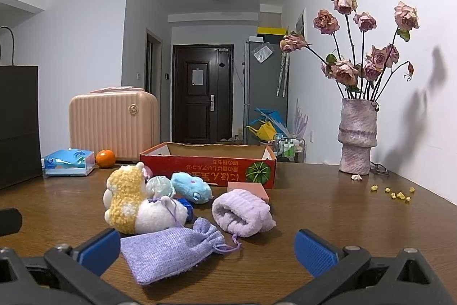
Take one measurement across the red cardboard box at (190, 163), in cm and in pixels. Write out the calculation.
Real span ≈ 31.4 cm
Endpoints: (143, 161), (275, 167)
Apparent span = sqrt((275 - 143)^2 + (167 - 161)^2) = 132 px
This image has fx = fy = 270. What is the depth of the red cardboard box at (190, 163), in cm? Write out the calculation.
Depth = focal length * real span / apparent span = 270 * 31.4 / 132 = 64.2 cm
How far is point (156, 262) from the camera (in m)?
0.262
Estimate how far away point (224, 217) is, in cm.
40.7
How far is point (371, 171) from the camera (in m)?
0.805
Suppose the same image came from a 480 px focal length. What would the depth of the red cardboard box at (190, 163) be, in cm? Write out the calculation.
Depth = focal length * real span / apparent span = 480 * 31.4 / 132 = 114.2 cm
